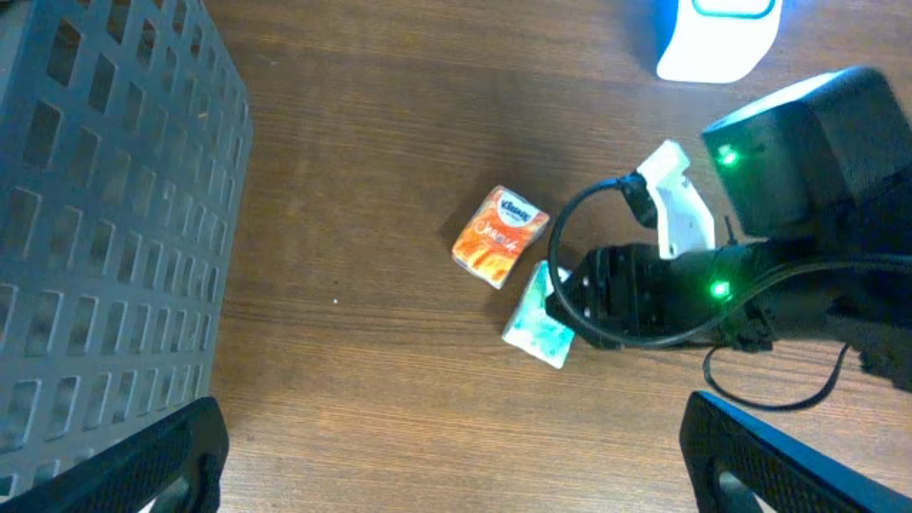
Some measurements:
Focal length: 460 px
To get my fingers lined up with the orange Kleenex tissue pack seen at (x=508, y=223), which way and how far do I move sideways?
44 mm to the right
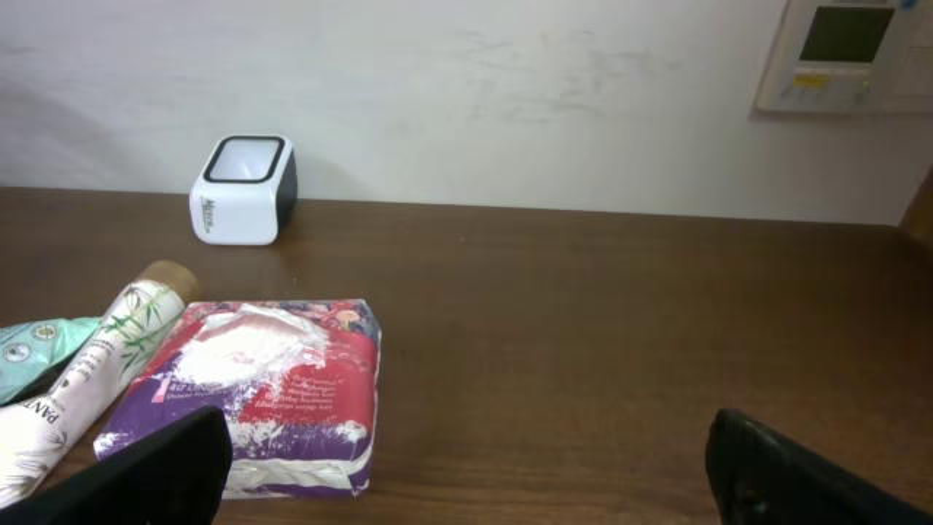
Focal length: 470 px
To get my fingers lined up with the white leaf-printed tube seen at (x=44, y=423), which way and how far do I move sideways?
230 mm to the left
